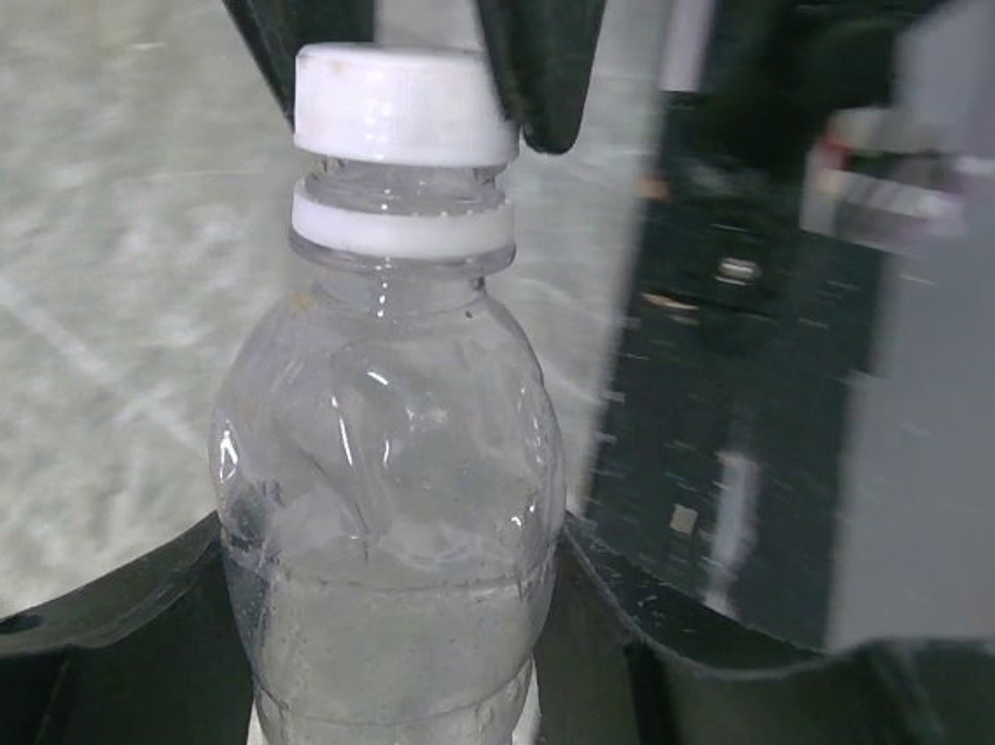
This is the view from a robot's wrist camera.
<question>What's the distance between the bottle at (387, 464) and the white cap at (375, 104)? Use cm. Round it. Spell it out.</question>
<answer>four centimetres</answer>
